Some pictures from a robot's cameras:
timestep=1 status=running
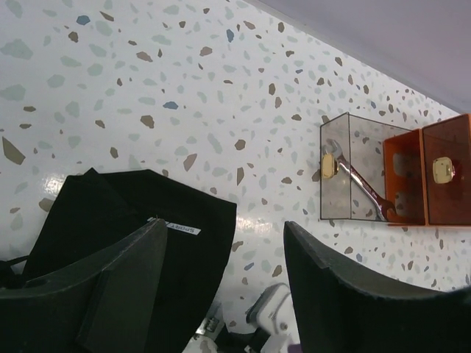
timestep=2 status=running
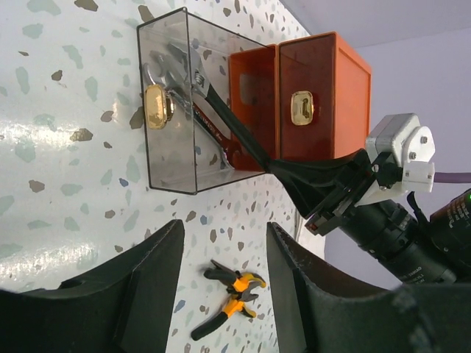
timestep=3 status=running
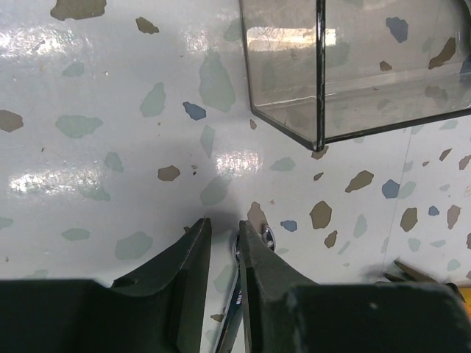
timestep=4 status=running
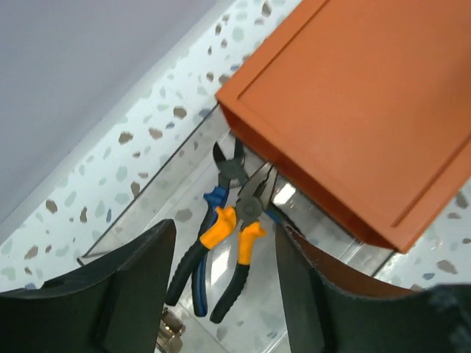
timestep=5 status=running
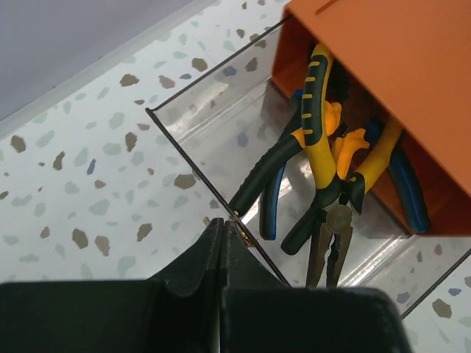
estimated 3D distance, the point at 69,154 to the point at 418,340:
14.9 inches.
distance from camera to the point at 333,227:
6.7 inches.
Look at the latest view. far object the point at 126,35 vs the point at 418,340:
The point at 126,35.
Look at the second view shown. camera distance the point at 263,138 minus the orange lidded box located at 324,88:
6.0 inches.
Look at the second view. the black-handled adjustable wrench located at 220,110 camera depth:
12.7 inches.
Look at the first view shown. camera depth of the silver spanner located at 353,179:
19.6 inches.
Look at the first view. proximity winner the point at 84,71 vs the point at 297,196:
The point at 84,71.
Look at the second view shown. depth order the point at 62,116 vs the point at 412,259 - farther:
The point at 412,259.
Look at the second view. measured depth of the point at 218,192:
15.6 inches.
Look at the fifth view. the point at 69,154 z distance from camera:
11.3 inches.
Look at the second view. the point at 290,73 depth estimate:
13.7 inches.
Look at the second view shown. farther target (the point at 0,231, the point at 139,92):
The point at 139,92.
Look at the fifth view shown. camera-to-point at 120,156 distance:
11.3 inches.
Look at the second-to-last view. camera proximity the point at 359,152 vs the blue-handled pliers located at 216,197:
The point at 359,152.
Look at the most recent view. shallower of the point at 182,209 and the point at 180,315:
The point at 180,315.
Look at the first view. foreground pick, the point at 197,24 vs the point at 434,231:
The point at 197,24.
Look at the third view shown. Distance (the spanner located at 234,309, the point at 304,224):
2.7 inches.
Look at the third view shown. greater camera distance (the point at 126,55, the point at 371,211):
The point at 371,211.
